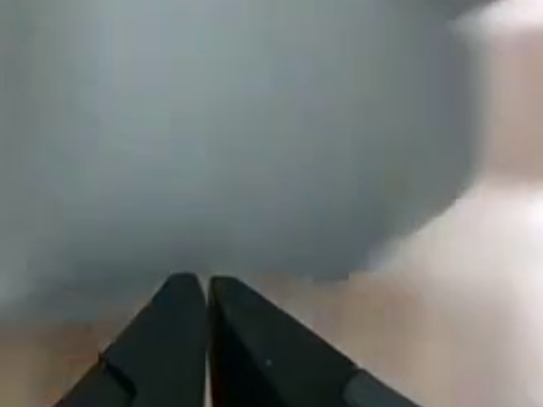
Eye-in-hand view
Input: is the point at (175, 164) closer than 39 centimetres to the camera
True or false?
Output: true
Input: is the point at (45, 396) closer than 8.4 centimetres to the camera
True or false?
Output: false
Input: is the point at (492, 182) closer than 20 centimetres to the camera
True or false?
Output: false
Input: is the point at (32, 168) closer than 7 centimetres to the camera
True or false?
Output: false
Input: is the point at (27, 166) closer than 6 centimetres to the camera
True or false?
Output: false
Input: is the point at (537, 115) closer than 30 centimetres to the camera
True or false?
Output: false
